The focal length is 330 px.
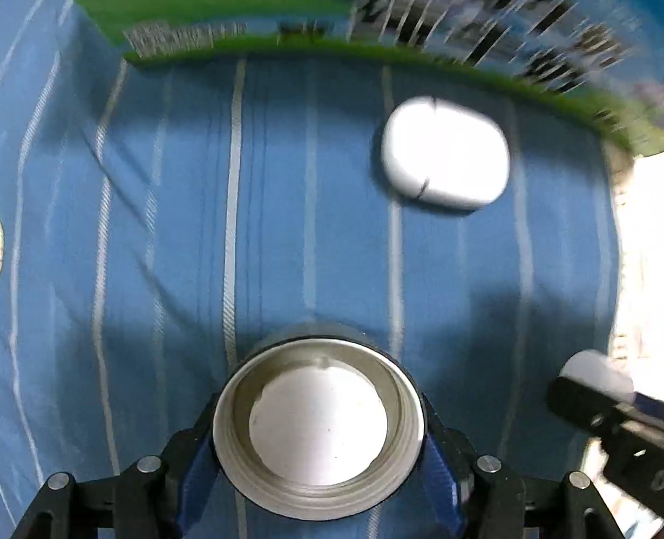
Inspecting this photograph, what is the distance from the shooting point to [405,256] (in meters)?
0.116

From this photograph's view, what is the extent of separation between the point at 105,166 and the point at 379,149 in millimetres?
108

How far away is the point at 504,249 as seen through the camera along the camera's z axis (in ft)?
0.395

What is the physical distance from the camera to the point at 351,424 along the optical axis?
0.275 feet

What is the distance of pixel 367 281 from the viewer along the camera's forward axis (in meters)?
0.115

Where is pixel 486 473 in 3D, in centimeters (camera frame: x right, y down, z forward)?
(4.0, 4.9, 6.4)

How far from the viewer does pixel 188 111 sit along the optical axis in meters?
0.110

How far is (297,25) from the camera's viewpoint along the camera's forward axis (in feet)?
0.344

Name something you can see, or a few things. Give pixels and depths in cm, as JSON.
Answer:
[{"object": "blue striped cloth", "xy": [153, 268], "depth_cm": 10.8}, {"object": "white oval case", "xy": [444, 154], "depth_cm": 10.5}, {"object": "round metal lid", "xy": [318, 428], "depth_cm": 8.3}]

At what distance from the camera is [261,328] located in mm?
111

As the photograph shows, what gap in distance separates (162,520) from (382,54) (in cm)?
17.2

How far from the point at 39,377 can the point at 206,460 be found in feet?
0.327

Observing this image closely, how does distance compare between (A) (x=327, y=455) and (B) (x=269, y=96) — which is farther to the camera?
(B) (x=269, y=96)

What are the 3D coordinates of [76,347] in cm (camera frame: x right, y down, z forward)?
(-10.4, 2.9, 10.2)

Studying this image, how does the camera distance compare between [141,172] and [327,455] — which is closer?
[327,455]

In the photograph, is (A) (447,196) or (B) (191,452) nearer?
(B) (191,452)

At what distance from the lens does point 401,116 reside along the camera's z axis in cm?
10.5

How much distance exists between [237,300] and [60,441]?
0.114 meters
